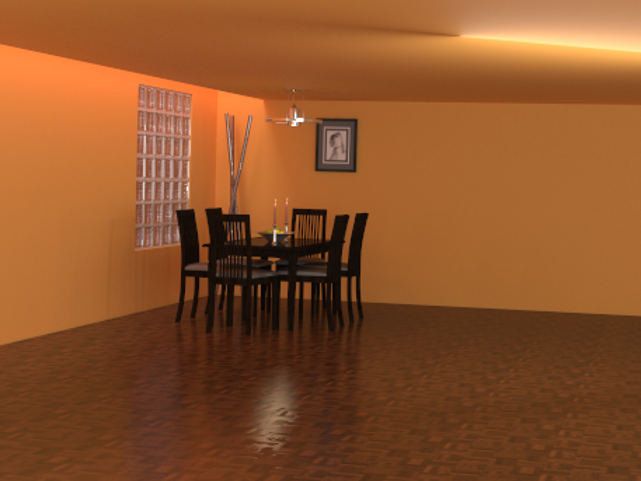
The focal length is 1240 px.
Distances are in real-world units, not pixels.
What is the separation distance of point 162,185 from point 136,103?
82 cm

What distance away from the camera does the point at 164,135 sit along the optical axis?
9.90 m

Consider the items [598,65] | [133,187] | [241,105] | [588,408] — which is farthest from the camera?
[241,105]

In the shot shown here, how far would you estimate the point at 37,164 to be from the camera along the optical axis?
791 centimetres

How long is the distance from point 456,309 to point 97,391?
4.72m

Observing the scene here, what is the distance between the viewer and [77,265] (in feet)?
27.9

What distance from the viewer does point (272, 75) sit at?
8.07 metres

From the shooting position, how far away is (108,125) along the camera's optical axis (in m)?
8.86

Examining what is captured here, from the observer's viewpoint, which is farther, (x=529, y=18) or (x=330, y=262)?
(x=330, y=262)

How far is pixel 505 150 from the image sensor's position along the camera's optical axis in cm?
1026

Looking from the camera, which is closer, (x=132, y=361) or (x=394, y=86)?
(x=132, y=361)

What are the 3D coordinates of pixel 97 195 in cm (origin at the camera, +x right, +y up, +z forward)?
(-155, 31, 874)

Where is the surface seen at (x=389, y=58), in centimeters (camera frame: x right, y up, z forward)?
(37, 99, 669)

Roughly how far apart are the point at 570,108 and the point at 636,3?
5814 millimetres

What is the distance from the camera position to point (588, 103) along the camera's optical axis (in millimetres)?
9902

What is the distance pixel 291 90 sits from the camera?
31.1 feet

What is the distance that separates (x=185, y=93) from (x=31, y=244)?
2750 millimetres

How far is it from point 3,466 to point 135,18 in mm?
1950

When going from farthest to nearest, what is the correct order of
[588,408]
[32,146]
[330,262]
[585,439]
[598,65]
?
[330,262] → [32,146] → [598,65] → [588,408] → [585,439]

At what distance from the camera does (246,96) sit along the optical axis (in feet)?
34.0

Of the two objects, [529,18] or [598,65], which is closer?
[529,18]

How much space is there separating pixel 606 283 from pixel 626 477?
573cm

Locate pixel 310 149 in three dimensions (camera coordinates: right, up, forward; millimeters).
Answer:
(-83, 787, 10721)
